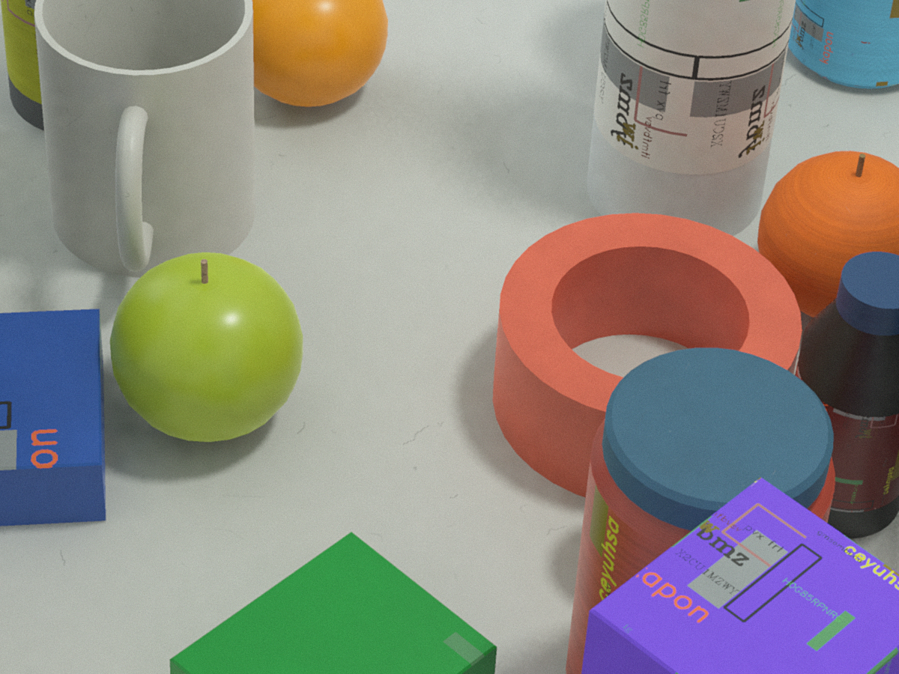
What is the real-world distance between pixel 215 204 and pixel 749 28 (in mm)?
226

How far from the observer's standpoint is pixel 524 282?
3.204ft

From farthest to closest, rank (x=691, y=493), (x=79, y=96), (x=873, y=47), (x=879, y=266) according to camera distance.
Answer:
1. (x=873, y=47)
2. (x=79, y=96)
3. (x=879, y=266)
4. (x=691, y=493)

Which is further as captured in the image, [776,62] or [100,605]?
[776,62]

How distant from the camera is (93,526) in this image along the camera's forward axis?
0.94m

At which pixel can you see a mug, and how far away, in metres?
(147, 130), 0.987 metres

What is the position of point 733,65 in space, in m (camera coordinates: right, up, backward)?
(0.113, 0.108, -1.004)

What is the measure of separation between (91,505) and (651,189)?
274 millimetres

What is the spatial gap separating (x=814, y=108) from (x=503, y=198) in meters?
0.16

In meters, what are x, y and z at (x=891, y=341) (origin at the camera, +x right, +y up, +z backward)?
(0.156, -0.002, -0.894)

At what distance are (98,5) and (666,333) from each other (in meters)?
0.27

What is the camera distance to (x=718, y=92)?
1.01 m

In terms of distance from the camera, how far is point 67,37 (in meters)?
1.03

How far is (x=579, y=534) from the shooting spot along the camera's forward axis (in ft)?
3.11

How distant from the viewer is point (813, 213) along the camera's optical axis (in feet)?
3.27

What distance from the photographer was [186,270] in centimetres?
94.6

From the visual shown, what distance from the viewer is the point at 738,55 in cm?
100.1

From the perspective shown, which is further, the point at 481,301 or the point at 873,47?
the point at 873,47
